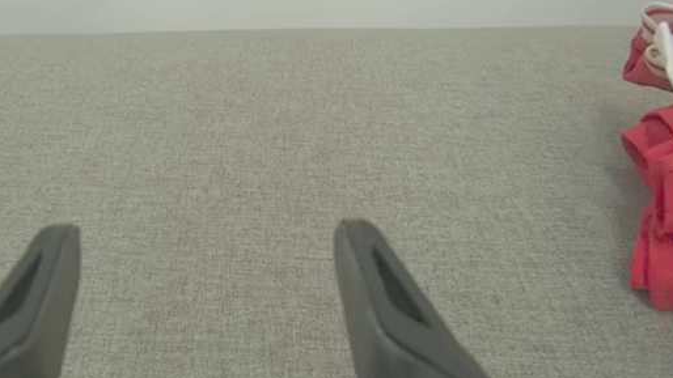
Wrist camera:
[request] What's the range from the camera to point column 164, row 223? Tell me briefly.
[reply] Roughly 23.8 cm from the viewpoint.
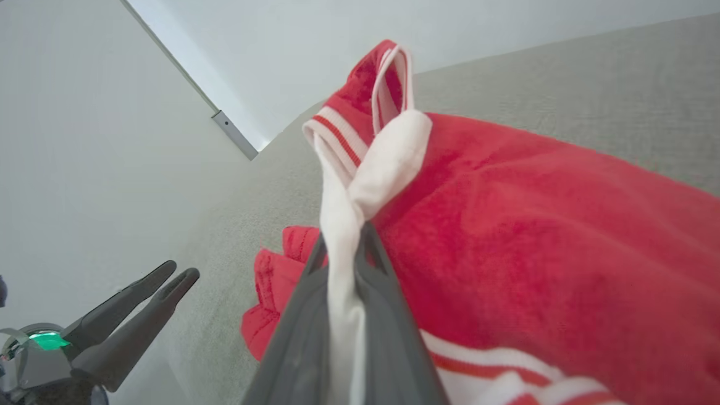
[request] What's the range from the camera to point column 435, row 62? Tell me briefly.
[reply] Roughly 56.0 cm from the viewpoint.
